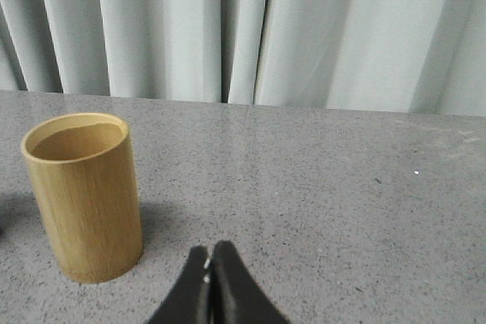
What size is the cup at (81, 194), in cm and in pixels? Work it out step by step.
Actual size ≈ 14.6 cm
Opposite edges: (71, 114), (93, 282)
Size in pixels = sqrt((93 - 71)^2 + (282 - 114)^2) = 169 px
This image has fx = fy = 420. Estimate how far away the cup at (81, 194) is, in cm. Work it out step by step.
Distance = focal length * actual size / size in pixels = 420 * 14.6 / 169 = 36.3 cm
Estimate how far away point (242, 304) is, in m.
0.081
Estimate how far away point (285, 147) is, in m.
0.564
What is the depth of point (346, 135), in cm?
58.8
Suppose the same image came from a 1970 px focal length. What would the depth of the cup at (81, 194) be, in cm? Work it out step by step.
Distance = focal length * actual size / size in pixels = 1970 * 14.6 / 169 = 170.2 cm
